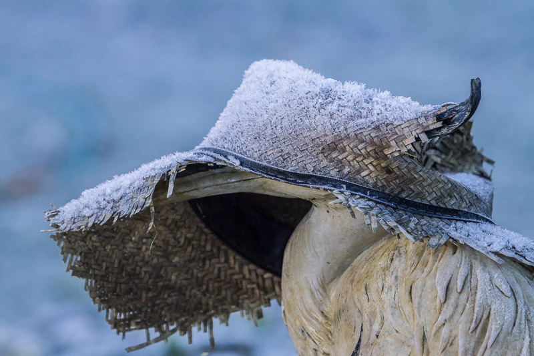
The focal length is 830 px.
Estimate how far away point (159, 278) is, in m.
0.732
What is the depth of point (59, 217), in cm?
62.4
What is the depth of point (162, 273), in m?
0.731
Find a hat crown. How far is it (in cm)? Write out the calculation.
Pixel: (337, 134)
Edges: (231, 98), (489, 202)
Size in the image = √((489 - 231)² + (202 - 98)²) = 278 px
Physical size ≈ 18.5 cm
Distance = focal length × physical size / size in the image = 830 × 18.5 / 278 = 55.2 cm
